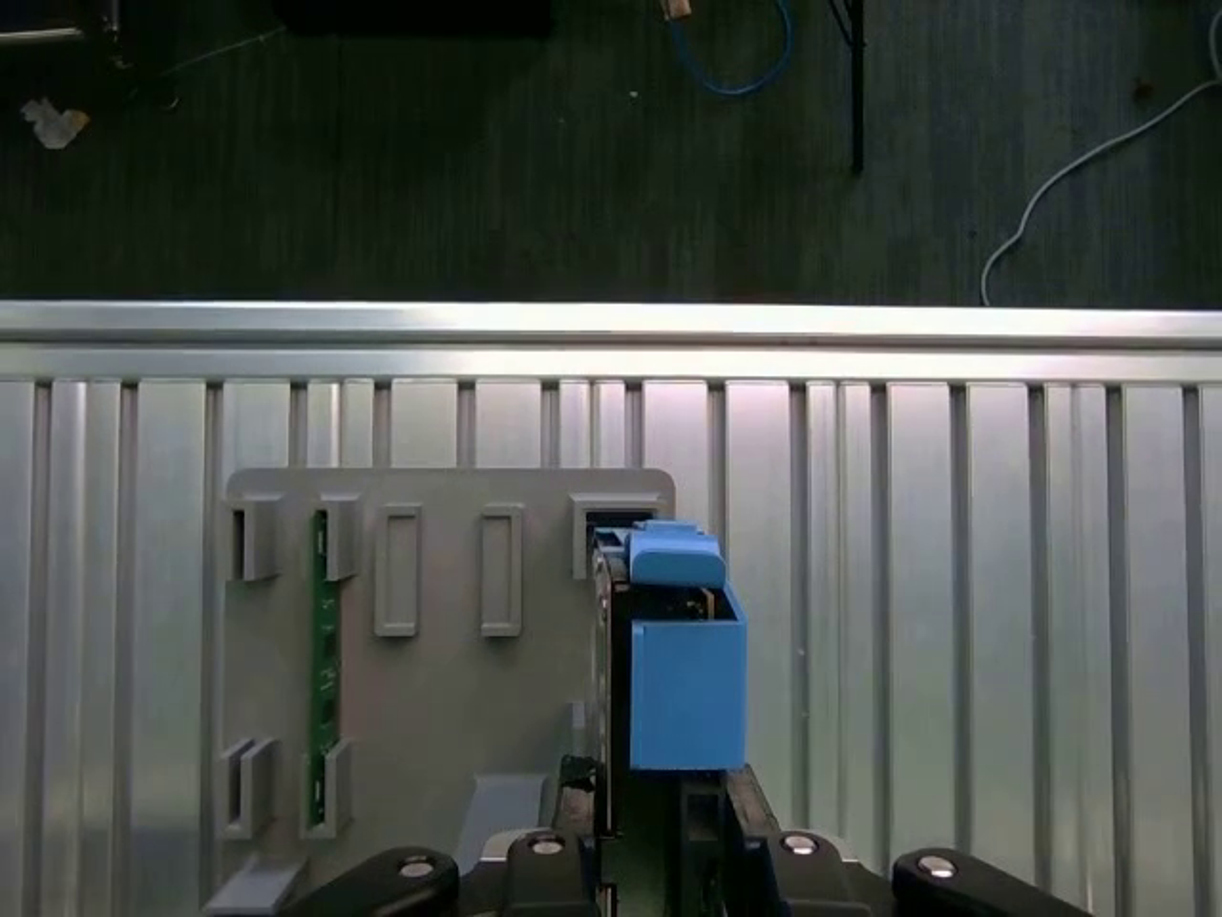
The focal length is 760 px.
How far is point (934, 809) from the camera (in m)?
0.361
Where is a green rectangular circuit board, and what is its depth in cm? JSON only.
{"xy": [325, 591], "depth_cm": 32.6}
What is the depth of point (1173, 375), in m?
0.369
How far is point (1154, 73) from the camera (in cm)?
123.8
